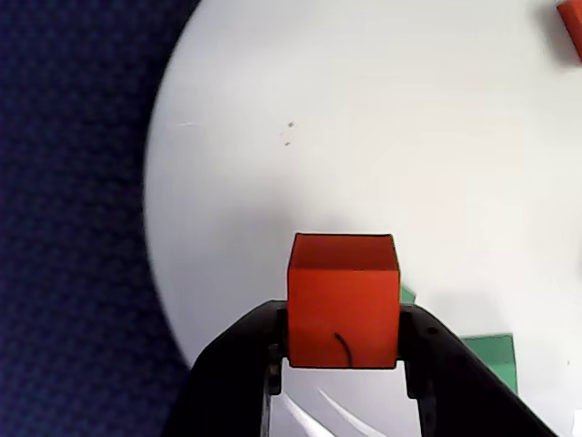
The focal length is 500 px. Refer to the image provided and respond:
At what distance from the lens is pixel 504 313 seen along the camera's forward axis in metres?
0.17

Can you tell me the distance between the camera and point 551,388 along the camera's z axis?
7.01 inches

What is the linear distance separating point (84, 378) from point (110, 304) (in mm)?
36

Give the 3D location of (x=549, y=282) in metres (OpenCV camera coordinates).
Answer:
(0.084, 0.025, 0.170)

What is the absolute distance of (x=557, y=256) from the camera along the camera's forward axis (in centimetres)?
16.6

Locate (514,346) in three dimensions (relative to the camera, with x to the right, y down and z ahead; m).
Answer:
(0.072, 0.051, 0.176)

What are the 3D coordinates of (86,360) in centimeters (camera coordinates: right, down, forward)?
(-9.5, 5.7, 16.8)

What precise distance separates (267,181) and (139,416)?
0.11 meters

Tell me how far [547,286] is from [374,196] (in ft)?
0.25

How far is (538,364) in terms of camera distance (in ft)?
0.58

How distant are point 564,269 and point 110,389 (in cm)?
18.2

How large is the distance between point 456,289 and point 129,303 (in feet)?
0.40

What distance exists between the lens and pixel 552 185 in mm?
160

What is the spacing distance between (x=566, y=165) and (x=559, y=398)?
0.10 metres

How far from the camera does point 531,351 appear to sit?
0.18 m

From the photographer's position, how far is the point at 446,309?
0.18 meters

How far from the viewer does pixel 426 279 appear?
176mm

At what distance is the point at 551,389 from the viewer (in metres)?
0.18
